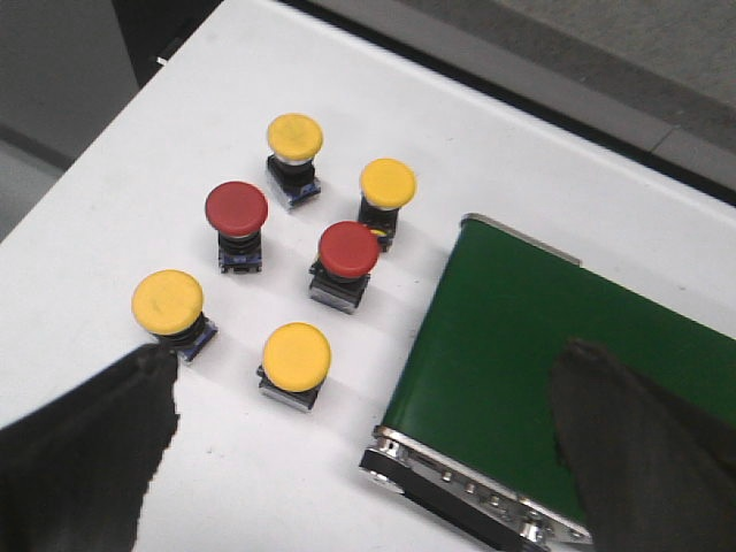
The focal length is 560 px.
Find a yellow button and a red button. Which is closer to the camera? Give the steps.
Yellow button: at (296, 358), depth ≈ 31.4 cm
Red button: at (347, 248), depth ≈ 34.9 cm
Compare the depths: 31.4 < 34.9
Closer to the camera: yellow button
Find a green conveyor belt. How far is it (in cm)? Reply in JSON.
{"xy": [541, 358], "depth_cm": 34.2}
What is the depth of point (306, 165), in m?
0.399
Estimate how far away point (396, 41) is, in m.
0.532
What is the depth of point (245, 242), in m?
0.375
